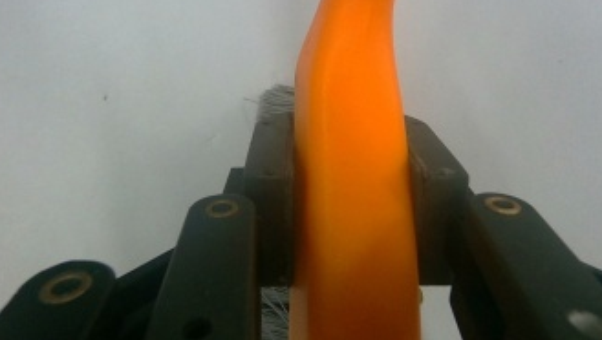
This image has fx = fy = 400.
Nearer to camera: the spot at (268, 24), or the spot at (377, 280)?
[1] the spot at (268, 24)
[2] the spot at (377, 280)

2

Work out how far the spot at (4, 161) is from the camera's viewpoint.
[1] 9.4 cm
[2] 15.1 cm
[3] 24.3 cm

2

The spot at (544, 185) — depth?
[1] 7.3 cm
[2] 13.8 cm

2

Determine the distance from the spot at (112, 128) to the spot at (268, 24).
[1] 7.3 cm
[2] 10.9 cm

1

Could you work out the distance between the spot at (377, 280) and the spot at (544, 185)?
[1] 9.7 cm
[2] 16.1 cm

1

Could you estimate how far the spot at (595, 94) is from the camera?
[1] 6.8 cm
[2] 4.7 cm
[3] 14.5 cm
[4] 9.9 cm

3

